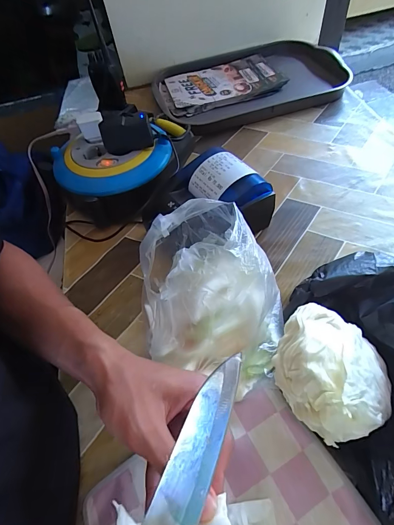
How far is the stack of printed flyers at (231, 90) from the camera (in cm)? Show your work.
Edges: (167, 108), (285, 76)
Real size ≈ 27.5 cm
Apparent size = √((285 − 167)² + (108 − 76)²) = 122 px
Focal length ≈ 320 px
Depth = focal length × real size ÷ apparent size = 320 × 27.5 ÷ 122 = 72.1 cm
